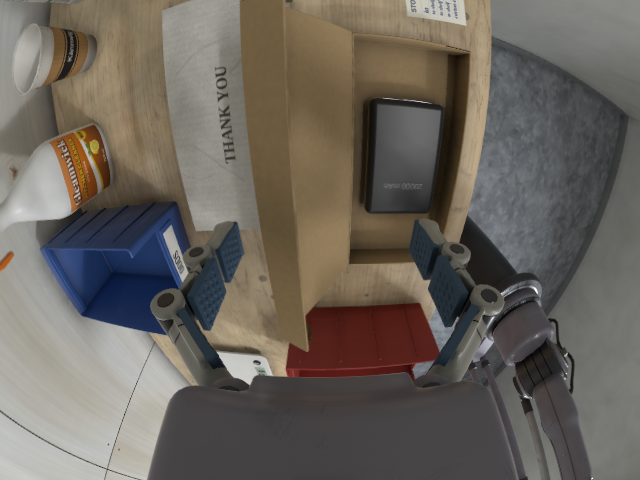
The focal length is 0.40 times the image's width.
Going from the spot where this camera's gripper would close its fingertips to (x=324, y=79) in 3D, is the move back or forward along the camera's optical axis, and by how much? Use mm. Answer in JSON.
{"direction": "forward", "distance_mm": 32}

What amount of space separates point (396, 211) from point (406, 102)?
131mm

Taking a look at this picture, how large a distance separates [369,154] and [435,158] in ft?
0.258

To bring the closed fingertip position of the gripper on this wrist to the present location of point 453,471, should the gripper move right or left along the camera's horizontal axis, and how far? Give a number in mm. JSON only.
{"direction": "right", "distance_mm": 20}

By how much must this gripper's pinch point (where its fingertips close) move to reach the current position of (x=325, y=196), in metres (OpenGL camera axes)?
(0.001, 0.039, -0.087)

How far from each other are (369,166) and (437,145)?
0.276ft

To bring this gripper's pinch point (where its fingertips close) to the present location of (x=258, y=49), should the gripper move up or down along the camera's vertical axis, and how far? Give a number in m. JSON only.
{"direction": "up", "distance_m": 0.096}

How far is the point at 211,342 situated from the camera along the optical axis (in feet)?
1.669

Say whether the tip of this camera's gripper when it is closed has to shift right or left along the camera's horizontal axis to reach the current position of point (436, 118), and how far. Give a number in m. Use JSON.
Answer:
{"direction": "right", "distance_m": 0.124}

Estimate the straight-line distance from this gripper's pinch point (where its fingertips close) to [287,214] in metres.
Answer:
0.028

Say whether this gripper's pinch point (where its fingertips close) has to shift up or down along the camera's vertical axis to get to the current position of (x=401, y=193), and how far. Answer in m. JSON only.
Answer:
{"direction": "up", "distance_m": 0.055}

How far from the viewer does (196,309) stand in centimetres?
9.1

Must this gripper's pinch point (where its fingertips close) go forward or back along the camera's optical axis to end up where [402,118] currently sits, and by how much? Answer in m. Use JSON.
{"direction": "forward", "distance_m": 0.099}

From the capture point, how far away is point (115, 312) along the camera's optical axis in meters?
0.313

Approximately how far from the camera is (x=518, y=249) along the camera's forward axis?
1.405 meters

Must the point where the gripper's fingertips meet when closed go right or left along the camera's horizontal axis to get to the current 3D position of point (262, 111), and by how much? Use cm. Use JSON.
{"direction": "left", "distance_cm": 3.4}

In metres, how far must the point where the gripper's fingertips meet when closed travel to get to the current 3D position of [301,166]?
0.072

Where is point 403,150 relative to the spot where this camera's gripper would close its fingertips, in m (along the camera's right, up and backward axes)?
(0.089, 0.099, -0.118)

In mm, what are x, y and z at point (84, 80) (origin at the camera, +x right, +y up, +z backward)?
(-346, 235, -201)

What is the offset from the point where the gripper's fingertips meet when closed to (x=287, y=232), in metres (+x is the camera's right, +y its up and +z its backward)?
(-0.024, 0.004, -0.014)
